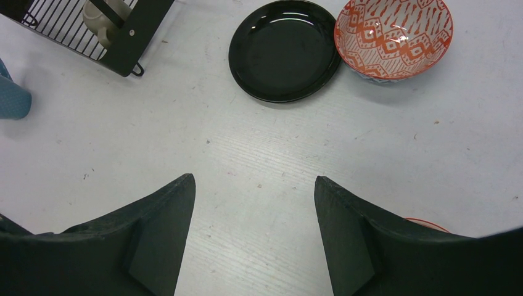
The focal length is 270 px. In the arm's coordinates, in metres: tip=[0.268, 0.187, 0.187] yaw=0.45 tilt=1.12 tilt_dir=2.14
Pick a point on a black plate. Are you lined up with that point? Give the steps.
Black plate: at (284, 58)
Spot straight below the gripper: (292, 196)
Offset right in the picture ≈ -0.005 m
Offset up in the picture ≈ 0.183 m
Picture right, in the arm's axes = (cos(yaw), sin(yaw)) = (cos(0.45), sin(0.45)) = (0.900, 0.435)
Picture up, in the arm's axes = (-sin(yaw), cos(yaw)) = (-0.435, 0.900)
Move = offset right × picture right + offset up × picture up = -0.005 × (0.900, 0.435) + 0.183 × (-0.435, 0.900) = (-0.084, 0.163) m
Target = tip + move = (0.268, 0.187) + (-0.084, 0.163) = (0.184, 0.350) m
Length of the move = √((-0.084)² + 0.163²) = 0.183 m
Lined up (within 0.02 m)? 0.183 ≥ 0.02, so no
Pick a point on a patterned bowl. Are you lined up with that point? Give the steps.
Patterned bowl: at (393, 33)
Spot straight below the gripper: (292, 196)
Offset right in the picture ≈ 0.132 m
Offset up in the picture ≈ 0.195 m
Picture right, in the arm's axes = (cos(yaw), sin(yaw)) = (cos(0.45), sin(0.45)) = (0.900, 0.435)
Picture up, in the arm's axes = (-sin(yaw), cos(yaw)) = (-0.435, 0.900)
Move = offset right × picture right + offset up × picture up = 0.132 × (0.900, 0.435) + 0.195 × (-0.435, 0.900) = (0.034, 0.233) m
Target = tip + move = (0.268, 0.187) + (0.034, 0.233) = (0.302, 0.420) m
Length of the move = √(0.034² + 0.233²) = 0.235 m
Lined up (within 0.02 m)? 0.235 ≥ 0.02, so no
